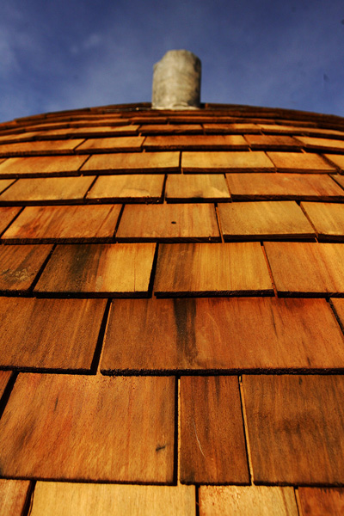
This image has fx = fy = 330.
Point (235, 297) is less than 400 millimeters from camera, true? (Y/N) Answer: N
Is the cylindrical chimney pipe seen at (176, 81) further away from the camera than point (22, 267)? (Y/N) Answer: Y
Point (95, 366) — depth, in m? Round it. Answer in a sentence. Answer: Along the camera's viewing axis, point (95, 366) is 0.58 meters out.
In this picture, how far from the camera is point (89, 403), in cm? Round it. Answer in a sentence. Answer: Point (89, 403) sits 55 centimeters from the camera.
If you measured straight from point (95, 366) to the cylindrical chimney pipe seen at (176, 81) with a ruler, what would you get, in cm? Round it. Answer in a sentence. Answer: A straight line from point (95, 366) to the cylindrical chimney pipe seen at (176, 81) would be 158 centimeters long.
